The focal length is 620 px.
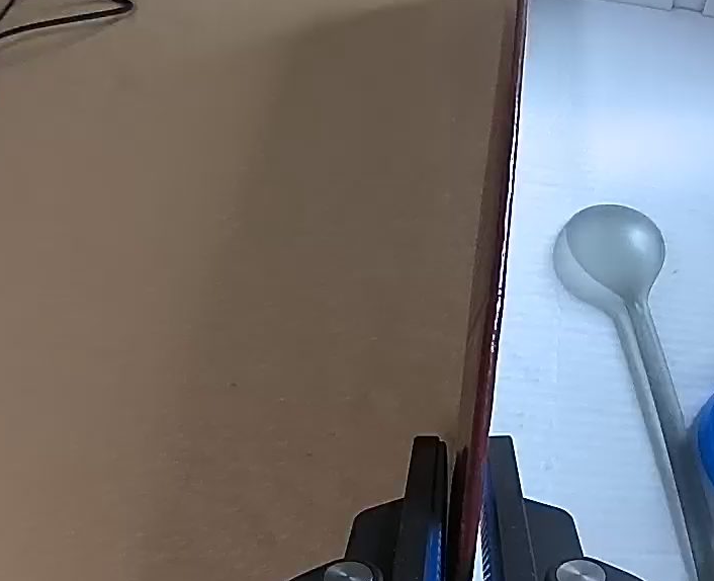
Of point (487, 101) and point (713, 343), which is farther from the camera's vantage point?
point (487, 101)

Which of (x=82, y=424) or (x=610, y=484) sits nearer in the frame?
(x=610, y=484)

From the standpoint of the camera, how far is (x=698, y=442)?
0.562ft

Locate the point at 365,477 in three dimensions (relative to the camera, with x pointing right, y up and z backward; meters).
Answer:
(0.002, -0.060, -0.194)

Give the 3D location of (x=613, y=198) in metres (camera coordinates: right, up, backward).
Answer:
(0.099, 0.036, -0.226)

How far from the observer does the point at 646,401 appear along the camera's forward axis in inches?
7.46

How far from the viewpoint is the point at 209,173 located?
0.262 metres

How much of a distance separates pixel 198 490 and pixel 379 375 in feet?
0.245

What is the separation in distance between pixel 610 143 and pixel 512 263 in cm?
7.3

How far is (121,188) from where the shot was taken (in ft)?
0.876

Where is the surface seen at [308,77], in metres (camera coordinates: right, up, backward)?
(-0.025, 0.099, -0.280)

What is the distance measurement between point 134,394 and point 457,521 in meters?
0.159

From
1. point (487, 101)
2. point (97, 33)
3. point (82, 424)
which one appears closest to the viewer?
point (82, 424)

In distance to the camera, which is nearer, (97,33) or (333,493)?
(333,493)

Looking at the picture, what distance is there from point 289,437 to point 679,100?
21.9 cm

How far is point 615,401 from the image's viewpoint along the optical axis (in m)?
0.191

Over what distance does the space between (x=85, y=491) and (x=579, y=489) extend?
0.569 feet

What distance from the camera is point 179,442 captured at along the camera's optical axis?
0.686 ft

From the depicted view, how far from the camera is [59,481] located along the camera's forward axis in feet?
0.685

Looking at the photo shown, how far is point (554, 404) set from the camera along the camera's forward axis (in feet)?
0.638

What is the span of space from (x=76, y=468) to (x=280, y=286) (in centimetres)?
10.5

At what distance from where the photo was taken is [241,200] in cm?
25.2

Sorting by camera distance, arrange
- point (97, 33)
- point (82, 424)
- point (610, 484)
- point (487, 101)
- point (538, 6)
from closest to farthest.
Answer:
1. point (610, 484)
2. point (82, 424)
3. point (487, 101)
4. point (538, 6)
5. point (97, 33)
